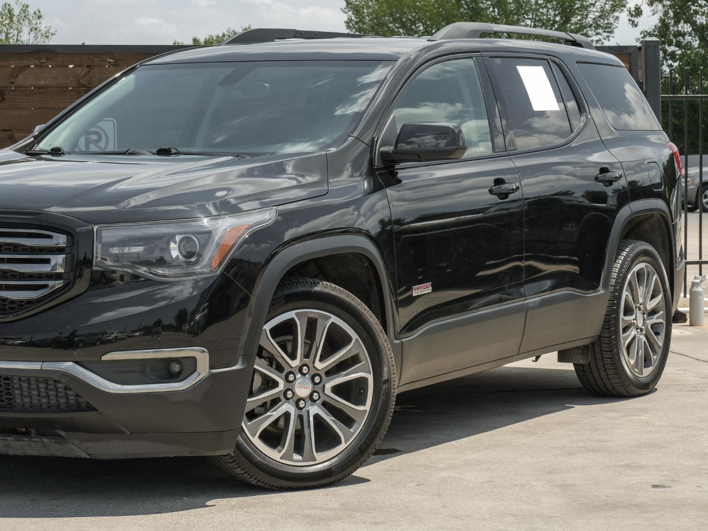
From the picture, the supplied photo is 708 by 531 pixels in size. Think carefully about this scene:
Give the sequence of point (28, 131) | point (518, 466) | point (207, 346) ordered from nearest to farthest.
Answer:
point (207, 346) → point (518, 466) → point (28, 131)

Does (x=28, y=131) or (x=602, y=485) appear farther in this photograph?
(x=28, y=131)

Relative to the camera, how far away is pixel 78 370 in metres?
4.20

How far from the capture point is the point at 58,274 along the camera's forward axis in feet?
13.9

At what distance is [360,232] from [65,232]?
1223mm

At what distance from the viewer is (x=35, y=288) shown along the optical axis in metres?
4.27

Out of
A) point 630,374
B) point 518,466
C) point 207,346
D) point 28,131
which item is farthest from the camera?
point 28,131

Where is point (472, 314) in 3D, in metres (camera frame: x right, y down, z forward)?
(0.55, 0.22, 5.53)

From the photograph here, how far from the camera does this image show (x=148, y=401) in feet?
14.1

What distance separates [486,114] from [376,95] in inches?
31.1

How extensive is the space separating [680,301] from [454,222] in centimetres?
683

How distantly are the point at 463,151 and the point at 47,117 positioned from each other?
263 inches

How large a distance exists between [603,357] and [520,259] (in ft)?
3.84

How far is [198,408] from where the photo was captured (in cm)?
435

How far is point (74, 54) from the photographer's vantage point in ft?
35.8

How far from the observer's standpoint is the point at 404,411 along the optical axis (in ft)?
21.6

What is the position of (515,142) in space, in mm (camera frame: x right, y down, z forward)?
(806, -614, 5983)

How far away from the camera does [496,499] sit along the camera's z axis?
4.67 meters

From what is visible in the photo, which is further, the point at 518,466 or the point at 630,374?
the point at 630,374

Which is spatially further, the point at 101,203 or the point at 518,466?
the point at 518,466

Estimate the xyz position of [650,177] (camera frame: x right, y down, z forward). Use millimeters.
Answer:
(1724, -514, 6966)

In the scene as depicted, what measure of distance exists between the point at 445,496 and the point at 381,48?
7.22ft

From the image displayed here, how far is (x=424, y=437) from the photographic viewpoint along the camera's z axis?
19.3 feet
